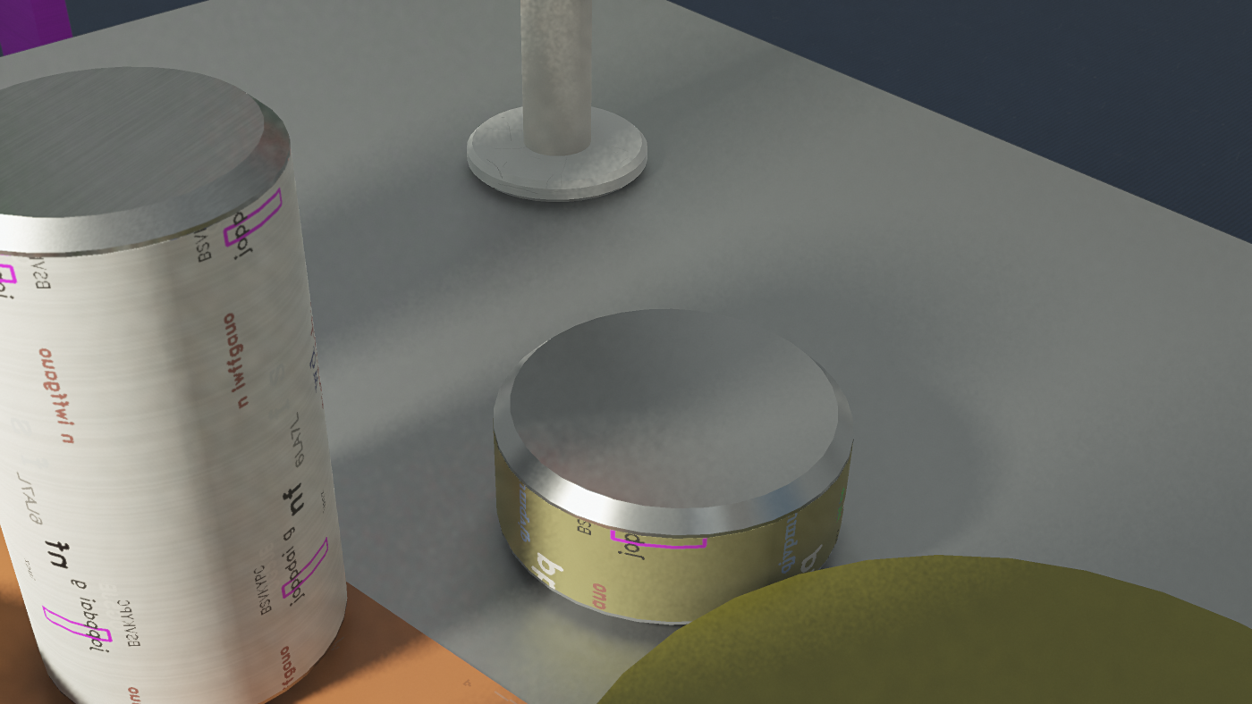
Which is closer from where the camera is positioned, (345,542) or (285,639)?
(285,639)

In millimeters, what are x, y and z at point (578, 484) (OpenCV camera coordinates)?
(-10, 29, 313)

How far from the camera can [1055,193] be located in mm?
497

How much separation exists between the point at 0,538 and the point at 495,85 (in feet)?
0.91

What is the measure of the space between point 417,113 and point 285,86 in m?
0.06

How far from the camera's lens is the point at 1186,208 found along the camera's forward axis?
92.74 inches

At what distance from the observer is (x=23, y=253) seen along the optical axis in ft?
0.75

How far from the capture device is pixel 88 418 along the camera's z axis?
0.25m

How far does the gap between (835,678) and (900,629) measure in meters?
0.02

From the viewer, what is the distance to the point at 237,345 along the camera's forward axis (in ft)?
0.83

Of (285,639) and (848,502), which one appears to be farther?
(848,502)

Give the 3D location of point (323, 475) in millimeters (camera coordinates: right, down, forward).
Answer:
(-62, 25, 295)

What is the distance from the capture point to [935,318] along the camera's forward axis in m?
0.43

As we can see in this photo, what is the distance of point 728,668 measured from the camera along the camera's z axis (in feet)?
0.98

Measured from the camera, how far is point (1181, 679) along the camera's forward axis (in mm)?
302

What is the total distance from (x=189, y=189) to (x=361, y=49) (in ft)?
1.18

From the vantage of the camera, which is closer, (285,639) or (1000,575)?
(285,639)
